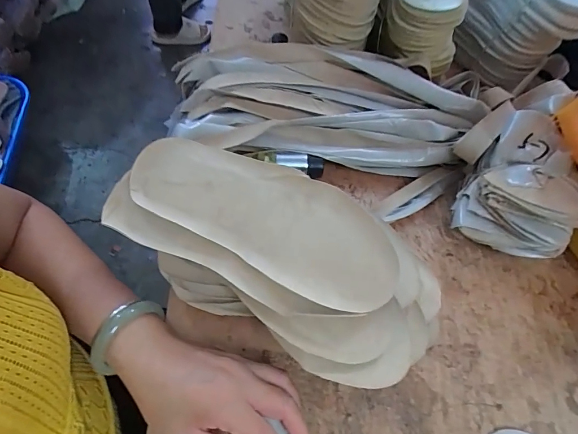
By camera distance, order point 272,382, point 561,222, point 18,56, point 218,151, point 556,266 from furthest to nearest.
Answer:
point 18,56
point 556,266
point 561,222
point 218,151
point 272,382

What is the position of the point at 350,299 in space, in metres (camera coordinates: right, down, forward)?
(0.047, 0.064, 0.273)

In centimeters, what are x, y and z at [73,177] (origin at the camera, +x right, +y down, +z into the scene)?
(-77.4, -14.2, 120.6)

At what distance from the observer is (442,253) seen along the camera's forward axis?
1.324 feet

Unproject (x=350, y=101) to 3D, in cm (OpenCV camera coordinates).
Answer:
(7.6, -14.5, 44.2)

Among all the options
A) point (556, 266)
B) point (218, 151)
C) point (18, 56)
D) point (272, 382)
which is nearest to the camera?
point (272, 382)

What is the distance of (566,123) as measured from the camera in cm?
38.8

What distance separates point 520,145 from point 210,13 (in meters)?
1.78

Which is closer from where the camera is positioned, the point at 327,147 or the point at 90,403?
the point at 90,403

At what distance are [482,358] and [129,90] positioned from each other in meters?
1.55

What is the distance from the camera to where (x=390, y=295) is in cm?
28.2

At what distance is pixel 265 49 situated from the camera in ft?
1.58

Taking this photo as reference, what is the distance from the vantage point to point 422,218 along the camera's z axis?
16.67 inches

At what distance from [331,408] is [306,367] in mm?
75

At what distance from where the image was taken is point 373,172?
1.438ft

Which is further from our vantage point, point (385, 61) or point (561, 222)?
point (385, 61)

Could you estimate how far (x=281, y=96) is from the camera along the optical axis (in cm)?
42.3

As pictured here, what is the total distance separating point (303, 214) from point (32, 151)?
141.5 centimetres

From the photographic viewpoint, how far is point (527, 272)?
405mm

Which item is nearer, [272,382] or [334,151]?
[272,382]

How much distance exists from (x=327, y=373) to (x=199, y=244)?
14.4 cm

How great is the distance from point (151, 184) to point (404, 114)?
0.31m

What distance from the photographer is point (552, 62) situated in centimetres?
50.0
